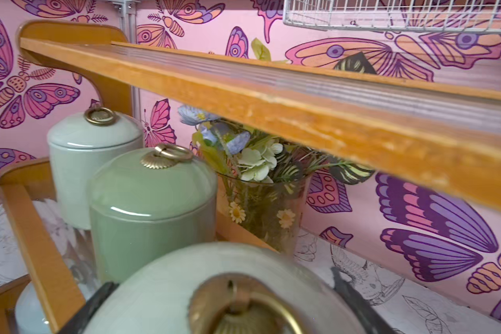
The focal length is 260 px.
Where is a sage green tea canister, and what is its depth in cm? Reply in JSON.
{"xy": [153, 191], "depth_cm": 13.9}
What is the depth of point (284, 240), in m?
0.36
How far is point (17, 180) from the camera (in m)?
0.28
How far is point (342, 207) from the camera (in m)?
0.48
